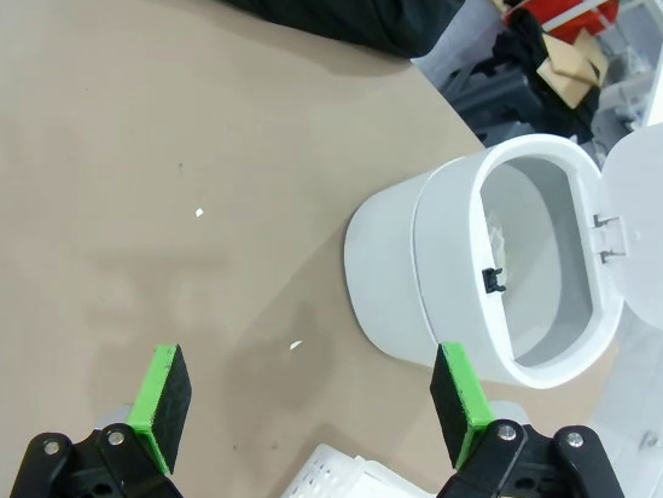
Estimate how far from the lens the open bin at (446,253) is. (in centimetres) 20.1 centimetres
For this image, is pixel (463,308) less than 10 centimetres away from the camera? no
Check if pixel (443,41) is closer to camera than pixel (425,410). no
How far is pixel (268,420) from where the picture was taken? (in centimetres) 27.5 centimetres
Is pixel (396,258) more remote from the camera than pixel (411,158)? no
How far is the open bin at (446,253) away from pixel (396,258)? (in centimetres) 4.4 centimetres
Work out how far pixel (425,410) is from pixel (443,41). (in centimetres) 160.7 centimetres
